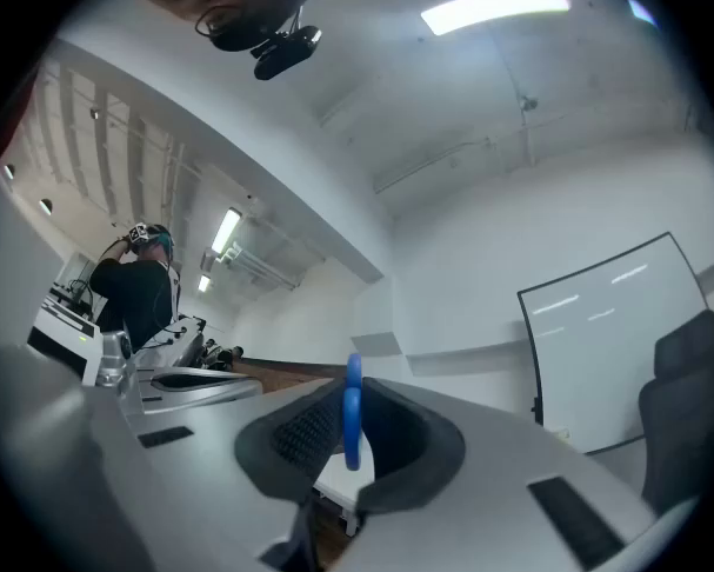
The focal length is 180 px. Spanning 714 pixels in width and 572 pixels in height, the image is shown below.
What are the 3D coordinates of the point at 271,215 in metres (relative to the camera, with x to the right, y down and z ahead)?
(-1.238, -1.012, 2.342)

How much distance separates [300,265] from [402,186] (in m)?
2.190

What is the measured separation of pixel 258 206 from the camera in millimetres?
2219

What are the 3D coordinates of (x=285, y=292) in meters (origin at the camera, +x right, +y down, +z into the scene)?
(-1.452, 0.128, 3.463)

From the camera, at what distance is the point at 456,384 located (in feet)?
3.404

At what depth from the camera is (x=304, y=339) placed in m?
2.264

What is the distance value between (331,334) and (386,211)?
1.595 metres

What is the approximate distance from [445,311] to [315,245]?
2140 millimetres

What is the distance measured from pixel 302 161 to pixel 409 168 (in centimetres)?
115.0

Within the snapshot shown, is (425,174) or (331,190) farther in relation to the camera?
(425,174)

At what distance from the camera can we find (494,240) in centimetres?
118.8

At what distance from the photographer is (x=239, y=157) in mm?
753

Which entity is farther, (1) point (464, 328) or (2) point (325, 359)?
(2) point (325, 359)

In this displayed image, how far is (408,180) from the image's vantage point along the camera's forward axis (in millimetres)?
1706

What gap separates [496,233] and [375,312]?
1197 mm

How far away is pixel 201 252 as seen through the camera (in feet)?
10.804

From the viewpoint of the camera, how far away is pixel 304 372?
2.135 metres

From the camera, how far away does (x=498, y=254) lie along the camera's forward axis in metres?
1.124

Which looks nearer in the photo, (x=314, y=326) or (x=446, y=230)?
(x=446, y=230)

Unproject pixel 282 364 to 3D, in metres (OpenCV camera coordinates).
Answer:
(-1.167, 1.224, 2.545)

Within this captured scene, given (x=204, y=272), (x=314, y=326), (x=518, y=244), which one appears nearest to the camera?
(x=518, y=244)

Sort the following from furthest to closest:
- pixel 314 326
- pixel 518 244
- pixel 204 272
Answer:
1. pixel 204 272
2. pixel 314 326
3. pixel 518 244

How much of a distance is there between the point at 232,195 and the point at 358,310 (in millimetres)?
2545
